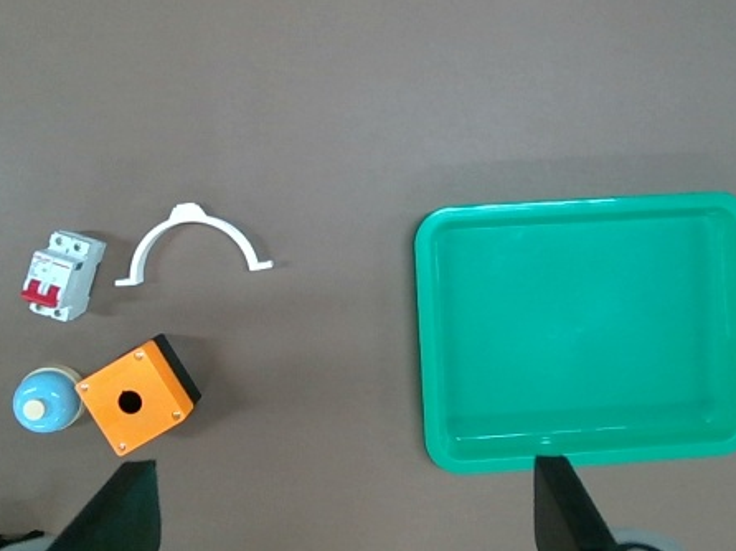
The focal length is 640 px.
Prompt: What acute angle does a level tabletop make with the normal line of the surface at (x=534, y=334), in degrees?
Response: 90

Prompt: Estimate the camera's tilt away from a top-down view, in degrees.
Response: 7

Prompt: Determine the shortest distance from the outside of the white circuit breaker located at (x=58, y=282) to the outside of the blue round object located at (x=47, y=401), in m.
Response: 0.057

